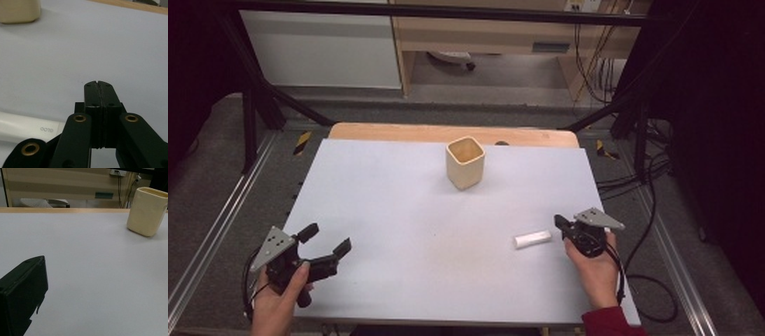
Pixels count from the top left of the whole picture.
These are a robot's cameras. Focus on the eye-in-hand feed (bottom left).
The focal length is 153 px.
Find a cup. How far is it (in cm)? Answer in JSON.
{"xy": [148, 210], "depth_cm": 37.3}
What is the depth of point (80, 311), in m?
0.20
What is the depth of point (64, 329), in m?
0.18
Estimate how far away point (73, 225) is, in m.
0.40
